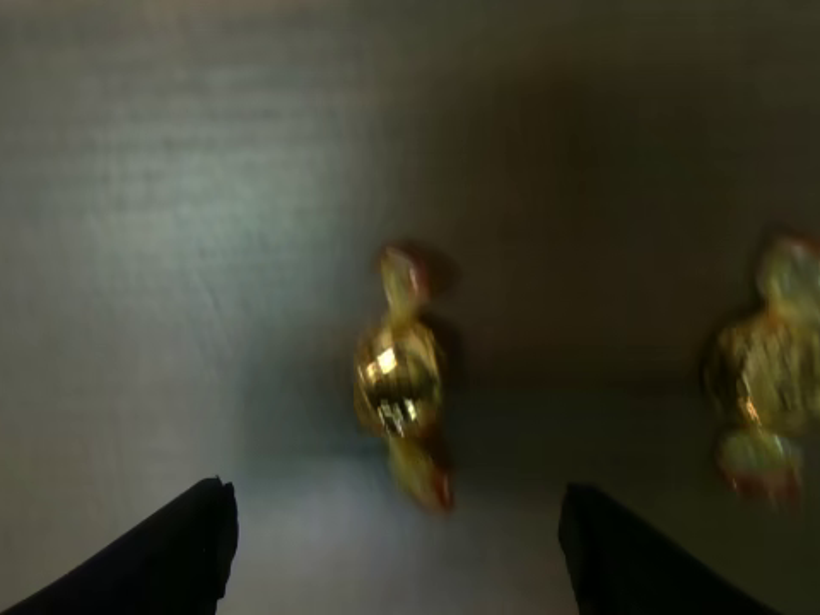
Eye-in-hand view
What is the separation between the fingertips and the small gold foil-wrapped candy near <767, 368>?
a) 11.2 cm
b) 8.0 cm
b)
